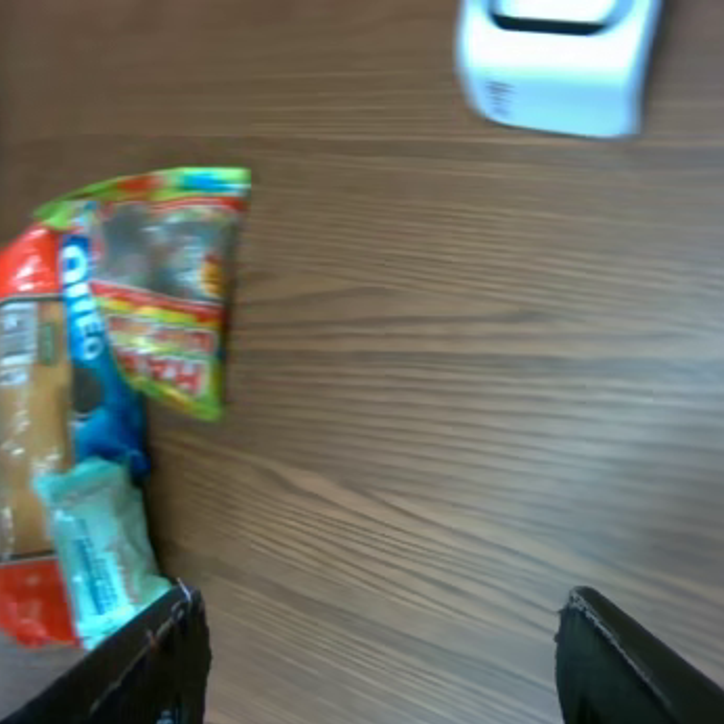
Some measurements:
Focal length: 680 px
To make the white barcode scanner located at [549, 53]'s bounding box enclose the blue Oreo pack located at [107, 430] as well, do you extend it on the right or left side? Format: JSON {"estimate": "left"}
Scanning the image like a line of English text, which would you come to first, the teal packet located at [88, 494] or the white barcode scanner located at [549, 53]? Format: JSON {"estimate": "the teal packet"}
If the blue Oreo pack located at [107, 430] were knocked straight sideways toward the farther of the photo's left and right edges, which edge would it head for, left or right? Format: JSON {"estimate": "right"}
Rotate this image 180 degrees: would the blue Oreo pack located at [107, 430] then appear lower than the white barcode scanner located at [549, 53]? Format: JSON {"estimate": "no"}
